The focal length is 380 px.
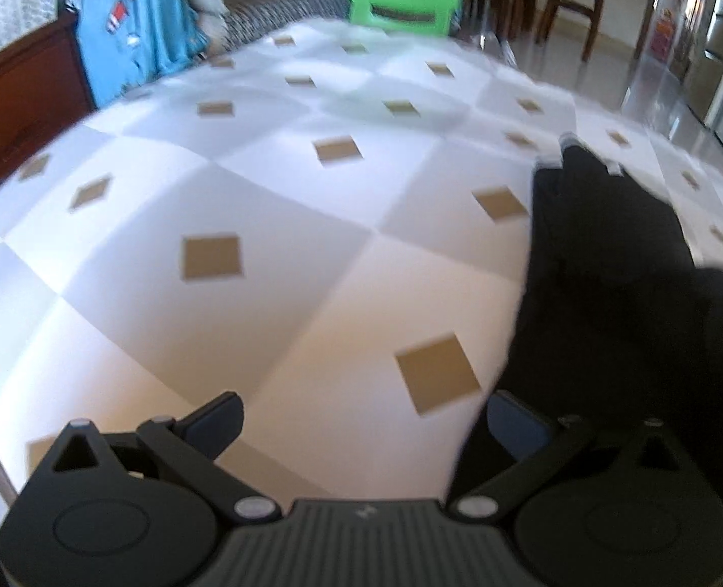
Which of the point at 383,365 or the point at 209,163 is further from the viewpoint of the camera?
the point at 209,163

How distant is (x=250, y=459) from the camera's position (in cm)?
17.8

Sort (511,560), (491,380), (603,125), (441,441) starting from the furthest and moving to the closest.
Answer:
(603,125), (491,380), (441,441), (511,560)

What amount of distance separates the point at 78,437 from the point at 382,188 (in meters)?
0.311

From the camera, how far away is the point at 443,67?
599 millimetres

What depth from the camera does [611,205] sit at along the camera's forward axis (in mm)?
288

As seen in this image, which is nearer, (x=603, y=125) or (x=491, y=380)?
(x=491, y=380)

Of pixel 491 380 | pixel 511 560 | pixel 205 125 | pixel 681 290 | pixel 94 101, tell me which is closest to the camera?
pixel 511 560

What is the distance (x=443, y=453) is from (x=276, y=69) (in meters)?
0.633

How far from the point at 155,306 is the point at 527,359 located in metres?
0.242

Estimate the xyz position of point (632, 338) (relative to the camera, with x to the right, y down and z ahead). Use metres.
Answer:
(0.202, 0.032, 0.227)

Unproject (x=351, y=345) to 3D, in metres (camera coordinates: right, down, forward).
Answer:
(-0.006, 0.033, 0.234)

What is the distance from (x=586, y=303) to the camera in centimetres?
24.4

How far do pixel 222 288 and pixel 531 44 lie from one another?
9.009 ft

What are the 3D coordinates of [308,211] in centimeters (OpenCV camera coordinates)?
(-4.4, -6.9, 31.0)

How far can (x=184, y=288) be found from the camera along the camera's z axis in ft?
0.768

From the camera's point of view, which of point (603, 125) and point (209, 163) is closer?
point (209, 163)

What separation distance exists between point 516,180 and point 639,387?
0.244 meters

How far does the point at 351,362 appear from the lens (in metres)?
0.227

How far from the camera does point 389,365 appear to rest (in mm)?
228

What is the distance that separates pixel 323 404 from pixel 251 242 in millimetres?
137

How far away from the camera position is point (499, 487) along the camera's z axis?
0.064m

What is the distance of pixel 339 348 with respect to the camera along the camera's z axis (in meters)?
0.231
